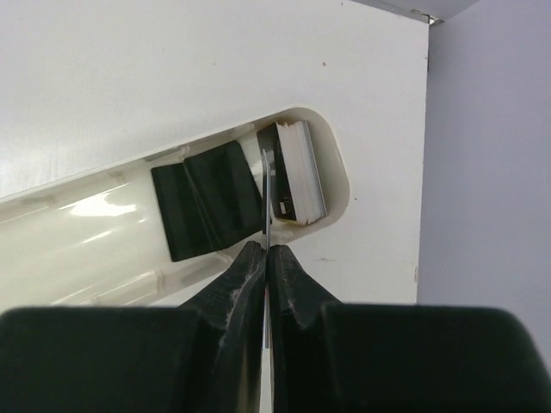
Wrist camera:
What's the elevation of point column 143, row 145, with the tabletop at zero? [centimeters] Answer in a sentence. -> Relative to the tabletop, the height of point column 143, row 145 is 0.0 cm.
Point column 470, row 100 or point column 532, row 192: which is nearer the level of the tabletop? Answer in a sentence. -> Of point column 470, row 100 and point column 532, row 192, point column 470, row 100 is lower.
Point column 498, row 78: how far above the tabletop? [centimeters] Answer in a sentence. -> Measured up from the tabletop, point column 498, row 78 is at 7.4 cm.
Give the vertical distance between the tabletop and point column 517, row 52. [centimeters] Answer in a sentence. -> Relative to the tabletop, the height of point column 517, row 52 is 9.3 cm.
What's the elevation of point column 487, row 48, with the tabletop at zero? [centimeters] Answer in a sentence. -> Measured up from the tabletop, point column 487, row 48 is at 5.9 cm.
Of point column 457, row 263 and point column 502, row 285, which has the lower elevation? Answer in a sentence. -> The one that's lower is point column 457, row 263.
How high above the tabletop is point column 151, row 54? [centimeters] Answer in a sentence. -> Relative to the tabletop, the height of point column 151, row 54 is 0.0 cm.
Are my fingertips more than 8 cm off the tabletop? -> Yes
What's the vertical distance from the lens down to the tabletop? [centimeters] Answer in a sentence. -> The lens's height over the tabletop is 32.5 cm.
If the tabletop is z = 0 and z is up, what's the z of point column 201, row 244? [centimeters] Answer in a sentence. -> Point column 201, row 244 is 2.5 cm above the tabletop.
